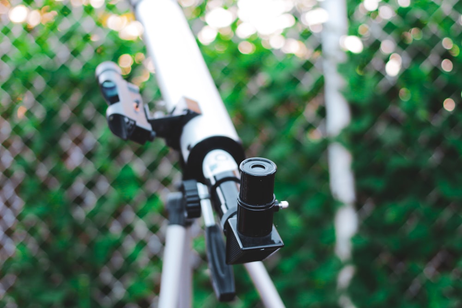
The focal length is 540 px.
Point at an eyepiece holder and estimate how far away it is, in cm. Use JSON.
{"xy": [254, 214], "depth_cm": 41.9}
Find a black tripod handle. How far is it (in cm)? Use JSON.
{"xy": [219, 265], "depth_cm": 53.7}
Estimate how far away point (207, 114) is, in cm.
55.3
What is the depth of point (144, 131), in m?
0.519
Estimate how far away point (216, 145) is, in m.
0.525
